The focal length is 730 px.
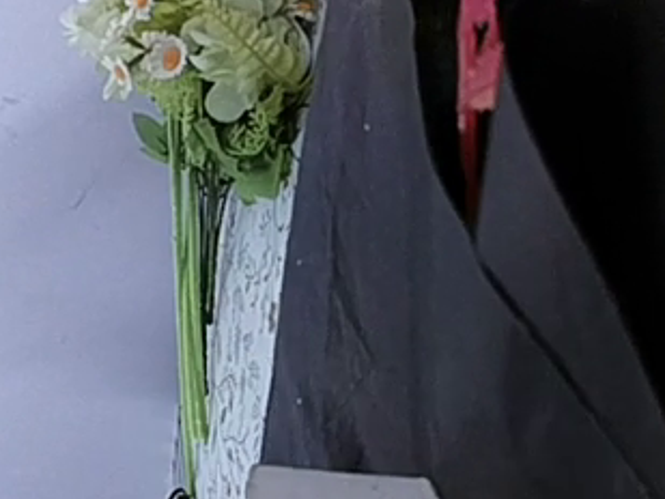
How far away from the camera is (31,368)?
0.69 metres

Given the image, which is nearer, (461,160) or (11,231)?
(461,160)

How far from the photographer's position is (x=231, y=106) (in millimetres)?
358

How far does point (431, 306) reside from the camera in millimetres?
111

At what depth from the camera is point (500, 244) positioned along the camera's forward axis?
0.299 feet

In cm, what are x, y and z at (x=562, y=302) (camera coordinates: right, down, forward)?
(2.6, 0.6, 8.0)

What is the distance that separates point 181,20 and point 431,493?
0.31 m

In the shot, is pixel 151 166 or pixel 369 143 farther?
pixel 151 166

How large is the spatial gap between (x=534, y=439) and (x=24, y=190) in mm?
629

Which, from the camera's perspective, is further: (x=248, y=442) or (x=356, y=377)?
(x=248, y=442)

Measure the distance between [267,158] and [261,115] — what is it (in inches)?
1.78

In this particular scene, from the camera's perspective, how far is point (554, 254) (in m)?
0.08

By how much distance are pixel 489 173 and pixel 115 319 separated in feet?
2.14

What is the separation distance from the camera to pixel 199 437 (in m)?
0.56

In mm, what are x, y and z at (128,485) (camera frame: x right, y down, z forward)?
(-235, 257, 775)

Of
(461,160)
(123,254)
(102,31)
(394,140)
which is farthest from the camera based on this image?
(123,254)

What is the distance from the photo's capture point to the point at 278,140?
39.7cm

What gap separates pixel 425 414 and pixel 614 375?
0.04 metres

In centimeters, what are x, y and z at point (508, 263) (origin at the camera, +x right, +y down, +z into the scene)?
(2.2, 0.2, 9.0)

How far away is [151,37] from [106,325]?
411 millimetres

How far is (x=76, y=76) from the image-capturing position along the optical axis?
0.60 meters

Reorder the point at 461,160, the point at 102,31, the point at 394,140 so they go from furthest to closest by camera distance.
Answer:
the point at 102,31
the point at 394,140
the point at 461,160

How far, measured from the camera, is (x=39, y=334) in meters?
0.68
